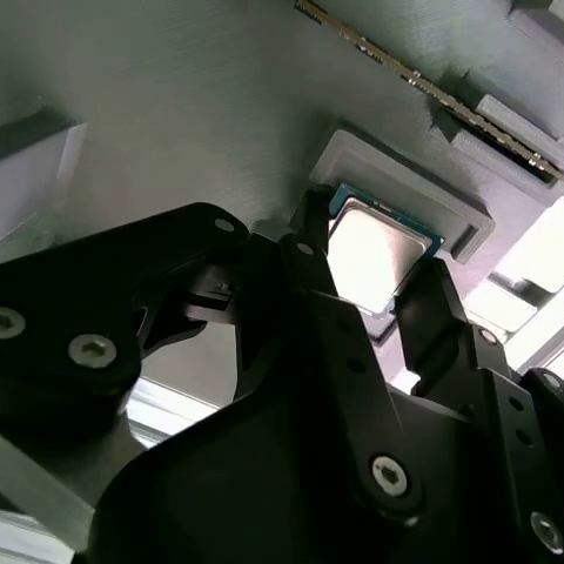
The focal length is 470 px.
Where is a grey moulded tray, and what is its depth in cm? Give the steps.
Location: (354, 159)
Opposite edges: (324, 150), (486, 238)
Span in pixels = sqrt((486 - 324)**2 + (238 - 150)**2) = 184 px
Physical span ~ 5.8 cm
Depth = focal length * physical span / span in pixels = 470 * 5.8 / 184 = 14.8 cm
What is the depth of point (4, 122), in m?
0.14
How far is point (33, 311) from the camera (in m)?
0.07
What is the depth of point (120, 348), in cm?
7.0
